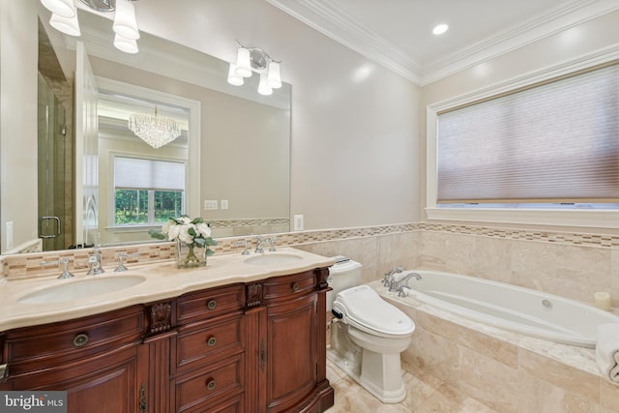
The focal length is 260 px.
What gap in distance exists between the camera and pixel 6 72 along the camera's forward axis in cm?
98

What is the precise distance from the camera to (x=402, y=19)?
217cm

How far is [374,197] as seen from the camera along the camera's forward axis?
8.36ft

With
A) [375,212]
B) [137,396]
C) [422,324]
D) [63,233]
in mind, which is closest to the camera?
[137,396]

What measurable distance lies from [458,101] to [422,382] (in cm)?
262

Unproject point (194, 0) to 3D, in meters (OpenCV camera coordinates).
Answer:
(-0.69, -1.24, 1.54)

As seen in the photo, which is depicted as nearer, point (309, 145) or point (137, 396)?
point (137, 396)

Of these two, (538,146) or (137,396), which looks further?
(538,146)

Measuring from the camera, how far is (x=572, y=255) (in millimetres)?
2041

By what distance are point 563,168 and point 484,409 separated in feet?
6.37

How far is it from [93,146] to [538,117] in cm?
328

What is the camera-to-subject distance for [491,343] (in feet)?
5.16

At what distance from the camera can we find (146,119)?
143 cm

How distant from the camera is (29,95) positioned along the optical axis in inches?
43.5

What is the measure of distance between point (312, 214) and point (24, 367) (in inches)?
64.8

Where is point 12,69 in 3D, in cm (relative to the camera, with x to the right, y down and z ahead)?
(-118, -55, 102)

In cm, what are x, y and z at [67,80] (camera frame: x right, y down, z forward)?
(-115, -60, 122)

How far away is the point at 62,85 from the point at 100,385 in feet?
4.29

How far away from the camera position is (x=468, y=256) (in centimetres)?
263

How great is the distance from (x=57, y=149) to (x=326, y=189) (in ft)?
5.44

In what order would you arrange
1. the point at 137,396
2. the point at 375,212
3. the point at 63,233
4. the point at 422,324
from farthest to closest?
the point at 375,212 > the point at 422,324 > the point at 63,233 > the point at 137,396

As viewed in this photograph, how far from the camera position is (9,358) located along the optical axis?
2.42 feet

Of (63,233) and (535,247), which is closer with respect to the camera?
(63,233)
